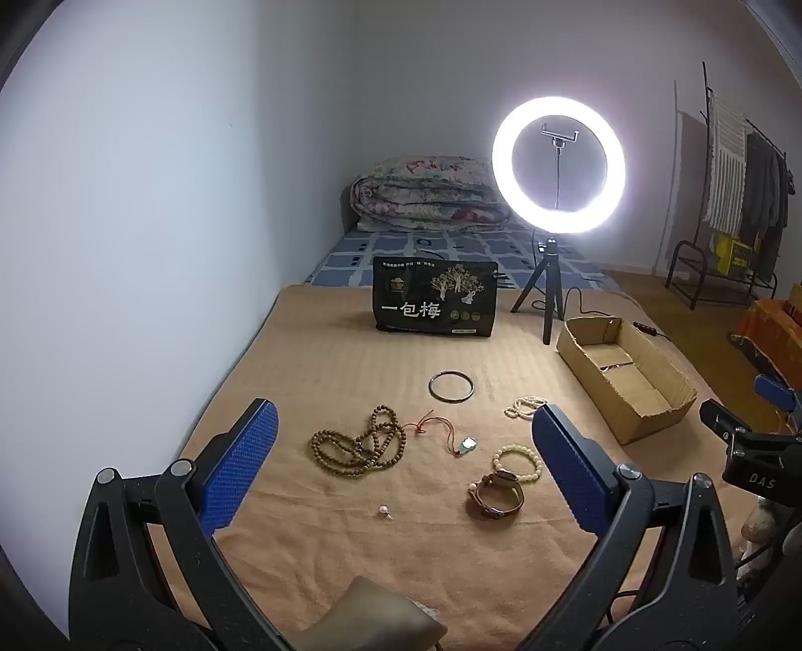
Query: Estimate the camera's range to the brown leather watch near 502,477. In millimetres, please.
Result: 311 mm.
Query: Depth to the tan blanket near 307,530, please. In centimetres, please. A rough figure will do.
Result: 27 cm.
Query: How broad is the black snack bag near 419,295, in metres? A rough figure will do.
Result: 0.14 m.
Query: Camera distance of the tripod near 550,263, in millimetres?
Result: 557 mm.
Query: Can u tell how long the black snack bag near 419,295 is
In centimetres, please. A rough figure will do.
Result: 24 cm.
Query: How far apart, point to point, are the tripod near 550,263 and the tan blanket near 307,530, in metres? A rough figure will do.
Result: 0.60 m.
